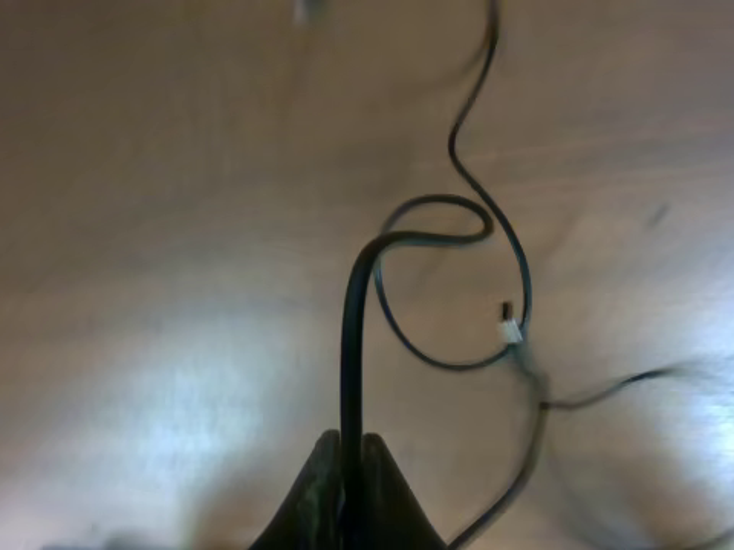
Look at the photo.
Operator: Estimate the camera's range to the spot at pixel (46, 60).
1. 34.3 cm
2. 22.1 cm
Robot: 1
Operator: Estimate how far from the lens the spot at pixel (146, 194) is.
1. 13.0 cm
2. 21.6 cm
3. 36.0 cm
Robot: 3
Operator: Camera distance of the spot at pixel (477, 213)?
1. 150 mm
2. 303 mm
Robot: 2
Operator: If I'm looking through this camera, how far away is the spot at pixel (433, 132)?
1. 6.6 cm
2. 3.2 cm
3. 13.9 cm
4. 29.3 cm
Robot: 4
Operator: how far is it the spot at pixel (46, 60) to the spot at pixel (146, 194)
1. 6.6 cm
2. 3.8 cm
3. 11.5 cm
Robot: 3
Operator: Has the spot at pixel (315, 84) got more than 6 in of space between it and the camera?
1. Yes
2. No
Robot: 1
